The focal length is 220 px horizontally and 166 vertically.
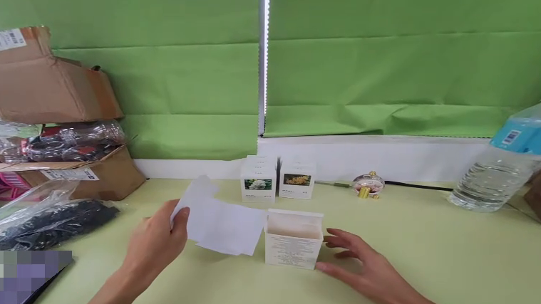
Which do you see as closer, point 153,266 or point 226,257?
point 153,266

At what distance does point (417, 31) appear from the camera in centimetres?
53.2

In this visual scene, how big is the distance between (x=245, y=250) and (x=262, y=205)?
19.7 centimetres

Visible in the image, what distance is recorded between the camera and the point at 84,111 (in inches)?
18.19

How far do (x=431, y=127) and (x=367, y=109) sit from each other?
206 millimetres

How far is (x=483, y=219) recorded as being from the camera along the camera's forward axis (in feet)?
1.603

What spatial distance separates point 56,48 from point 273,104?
539 millimetres

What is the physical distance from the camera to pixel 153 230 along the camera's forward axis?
25.3 cm

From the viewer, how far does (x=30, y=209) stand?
369mm

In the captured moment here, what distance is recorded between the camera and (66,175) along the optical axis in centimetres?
46.6

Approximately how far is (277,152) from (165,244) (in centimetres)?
40.6

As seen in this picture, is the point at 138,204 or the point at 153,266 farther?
the point at 138,204

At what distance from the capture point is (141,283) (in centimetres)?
21.9

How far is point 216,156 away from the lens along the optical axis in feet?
1.932

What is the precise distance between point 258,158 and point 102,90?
1.367 ft

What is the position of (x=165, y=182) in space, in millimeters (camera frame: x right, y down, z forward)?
(-313, 121, 623)

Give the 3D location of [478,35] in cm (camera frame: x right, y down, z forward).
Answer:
(41.3, -30.3, 54.4)

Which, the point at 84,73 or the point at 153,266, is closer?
the point at 153,266

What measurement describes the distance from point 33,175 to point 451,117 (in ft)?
3.591

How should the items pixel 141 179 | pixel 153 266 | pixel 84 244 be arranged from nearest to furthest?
pixel 153 266 < pixel 84 244 < pixel 141 179

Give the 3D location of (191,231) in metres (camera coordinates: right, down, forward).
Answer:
(-0.139, 0.184, 0.357)

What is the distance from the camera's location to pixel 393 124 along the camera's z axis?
67.3cm

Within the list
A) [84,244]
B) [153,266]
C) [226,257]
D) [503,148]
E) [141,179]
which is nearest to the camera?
[153,266]
